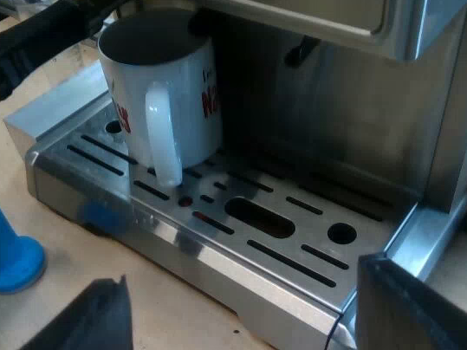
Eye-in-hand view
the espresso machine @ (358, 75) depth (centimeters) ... 34.5
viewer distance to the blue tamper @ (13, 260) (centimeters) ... 41.0
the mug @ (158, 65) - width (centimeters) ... 7.5
